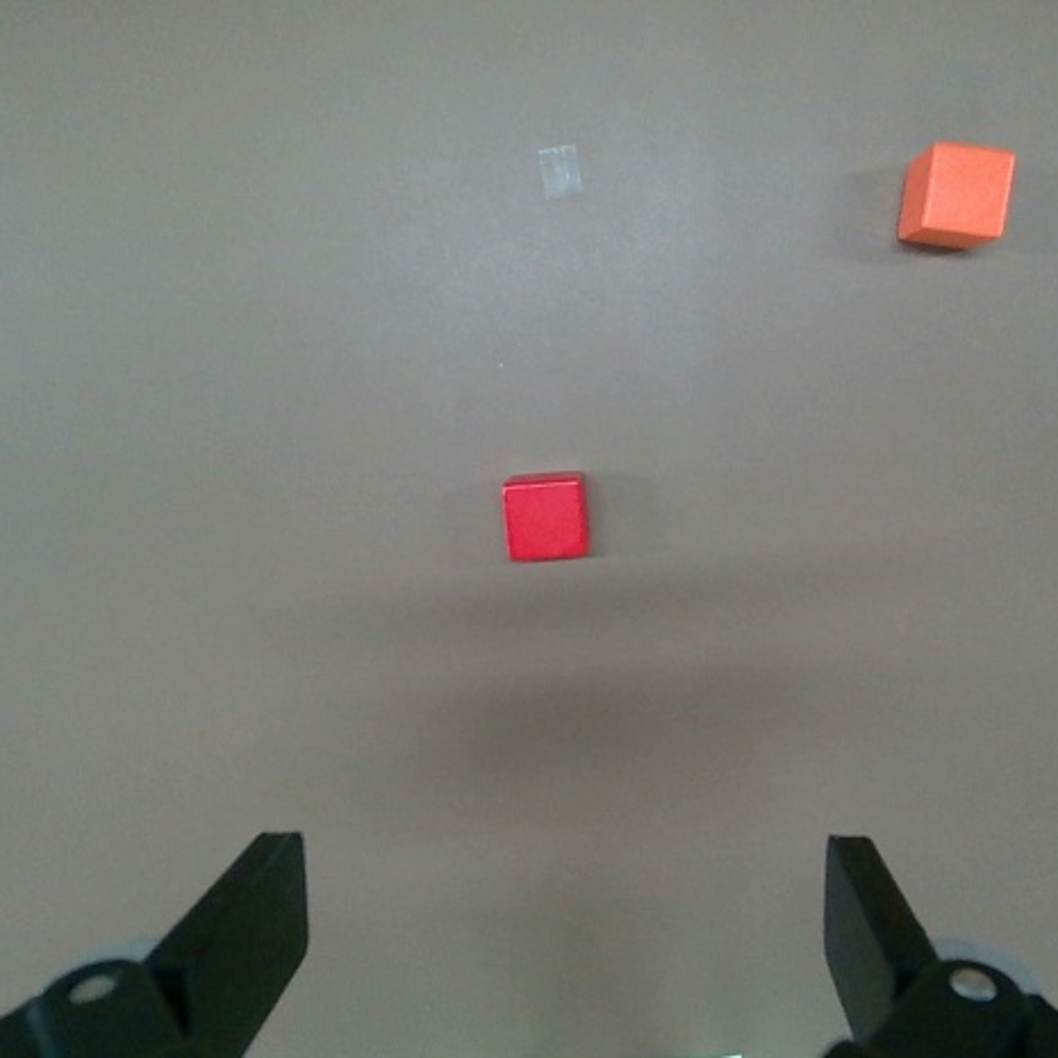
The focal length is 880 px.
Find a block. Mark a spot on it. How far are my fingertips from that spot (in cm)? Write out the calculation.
Where the fingertips would meet: at (568, 854), depth ≈ 16.4 cm
Block: at (959, 183), depth ≈ 51.9 cm
Ahead = object depth - fingertip depth = 51.9 - 16.4 = 35.5 cm
Right of the fingertips ≈ 20.9 cm
Down from the fingertips ≈ -26.3 cm
Total distance = √(ahead² + right² + down²) = √(35.5² + 20.9² + (-26.3)²) = 48.9 cm
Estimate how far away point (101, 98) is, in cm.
54.5
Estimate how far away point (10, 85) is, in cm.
54.3
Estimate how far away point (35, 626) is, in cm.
60.0
